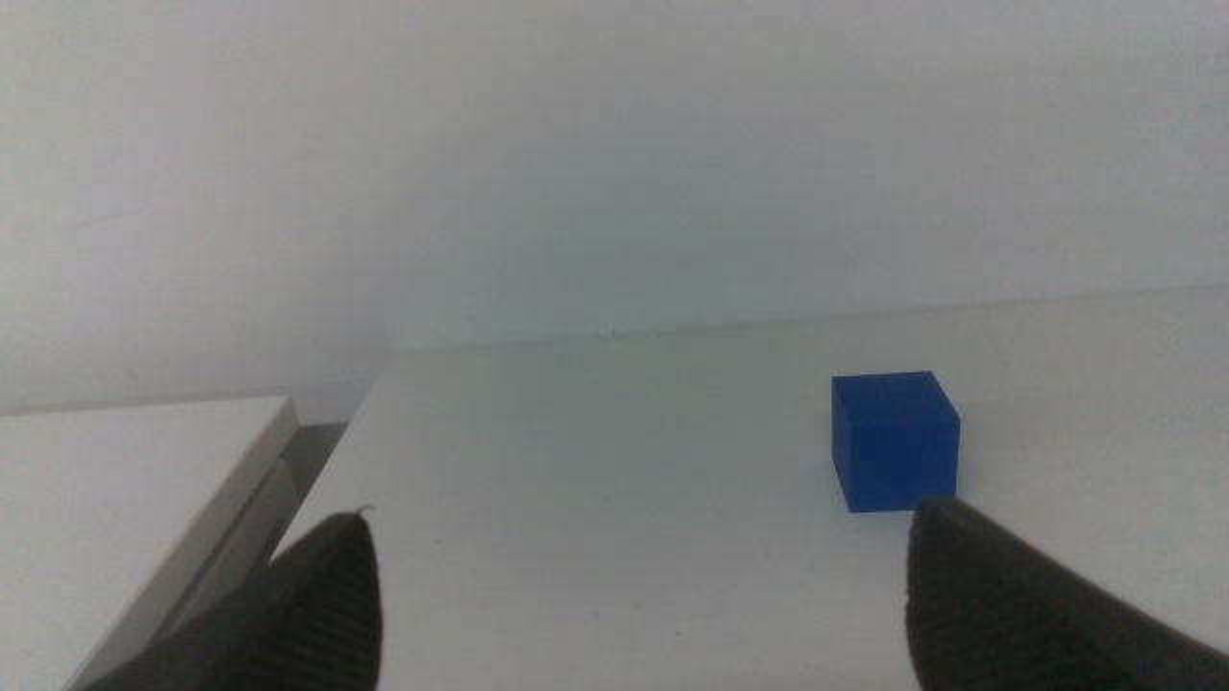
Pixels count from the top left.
[INFO] the blue cube width, estimated (mm): 58
[INFO] estimated depth of the blue cube (mm): 399
